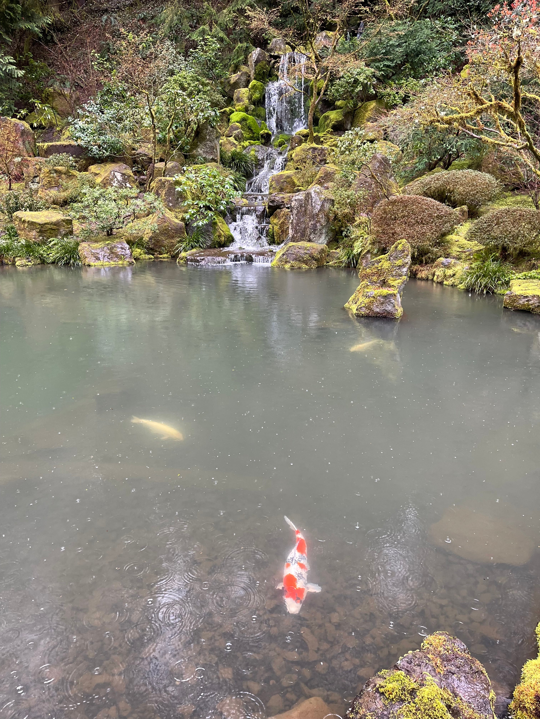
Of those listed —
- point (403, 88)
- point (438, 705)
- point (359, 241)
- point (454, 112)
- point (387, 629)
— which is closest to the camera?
point (438, 705)

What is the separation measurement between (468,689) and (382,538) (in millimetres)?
862

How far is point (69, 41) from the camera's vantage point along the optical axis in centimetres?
2306

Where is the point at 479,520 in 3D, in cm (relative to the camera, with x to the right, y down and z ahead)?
(123, 95, 234)

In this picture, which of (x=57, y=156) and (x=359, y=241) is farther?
(x=57, y=156)

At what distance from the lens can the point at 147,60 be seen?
16281mm

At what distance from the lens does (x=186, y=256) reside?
14.2 m

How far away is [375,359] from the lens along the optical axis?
16.5ft

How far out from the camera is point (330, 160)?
15.5m

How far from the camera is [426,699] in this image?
4.02ft

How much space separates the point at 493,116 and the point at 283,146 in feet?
50.3

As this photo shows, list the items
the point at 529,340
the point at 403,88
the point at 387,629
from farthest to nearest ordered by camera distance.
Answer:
the point at 403,88 > the point at 529,340 > the point at 387,629

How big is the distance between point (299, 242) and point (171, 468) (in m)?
12.1

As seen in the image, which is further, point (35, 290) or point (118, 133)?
point (118, 133)

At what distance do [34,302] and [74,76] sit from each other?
21.1m

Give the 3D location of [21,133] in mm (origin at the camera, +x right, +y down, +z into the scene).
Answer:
(-10639, -9691, 17062)

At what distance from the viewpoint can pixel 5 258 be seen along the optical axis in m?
13.4

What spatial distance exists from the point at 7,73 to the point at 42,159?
6.95 meters

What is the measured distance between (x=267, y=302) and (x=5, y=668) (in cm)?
701

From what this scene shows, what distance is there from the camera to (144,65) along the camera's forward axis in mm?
14609

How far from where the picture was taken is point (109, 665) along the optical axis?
1.57m

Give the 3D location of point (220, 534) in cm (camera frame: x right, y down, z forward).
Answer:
(-28, 97, 221)

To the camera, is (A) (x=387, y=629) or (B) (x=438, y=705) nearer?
(B) (x=438, y=705)
